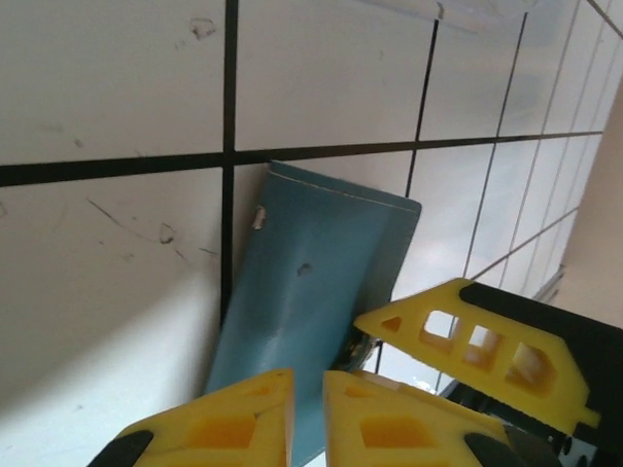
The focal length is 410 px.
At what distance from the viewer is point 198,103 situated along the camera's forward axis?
9.6 centimetres

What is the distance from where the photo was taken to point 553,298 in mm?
644

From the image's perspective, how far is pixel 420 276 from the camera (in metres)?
0.224

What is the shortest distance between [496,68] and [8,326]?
0.237 metres

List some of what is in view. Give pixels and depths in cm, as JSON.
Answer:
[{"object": "card holder", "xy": [305, 280], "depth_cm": 11.4}]

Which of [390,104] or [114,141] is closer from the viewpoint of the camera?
[114,141]

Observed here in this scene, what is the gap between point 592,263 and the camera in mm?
612

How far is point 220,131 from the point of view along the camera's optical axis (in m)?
0.103

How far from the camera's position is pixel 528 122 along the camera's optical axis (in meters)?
0.288

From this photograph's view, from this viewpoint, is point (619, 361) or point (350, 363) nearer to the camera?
point (619, 361)

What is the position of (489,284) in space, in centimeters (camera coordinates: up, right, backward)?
(-4.2, 14.8, -33.9)

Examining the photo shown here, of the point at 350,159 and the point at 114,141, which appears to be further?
the point at 350,159

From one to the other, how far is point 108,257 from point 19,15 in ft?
0.157

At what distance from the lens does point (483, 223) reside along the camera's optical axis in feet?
0.912

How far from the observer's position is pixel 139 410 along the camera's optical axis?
10.9 cm

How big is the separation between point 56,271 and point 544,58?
0.307 metres

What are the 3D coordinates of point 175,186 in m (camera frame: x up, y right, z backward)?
(0.011, -0.033, -0.098)
